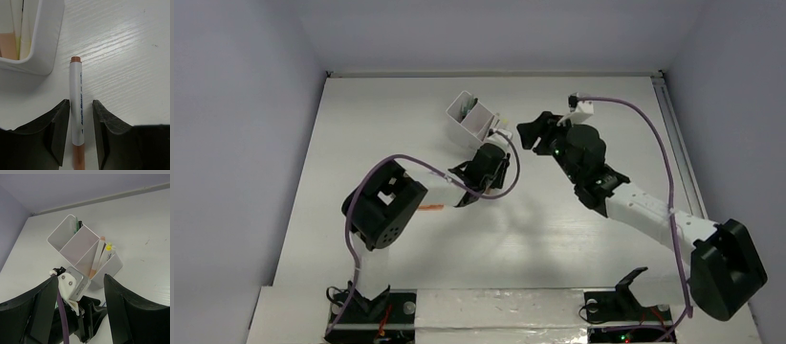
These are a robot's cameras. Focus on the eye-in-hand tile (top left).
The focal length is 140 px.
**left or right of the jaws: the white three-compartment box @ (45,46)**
left

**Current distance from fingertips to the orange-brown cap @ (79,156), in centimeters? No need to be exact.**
6 cm

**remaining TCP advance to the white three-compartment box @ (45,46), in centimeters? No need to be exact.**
1 cm

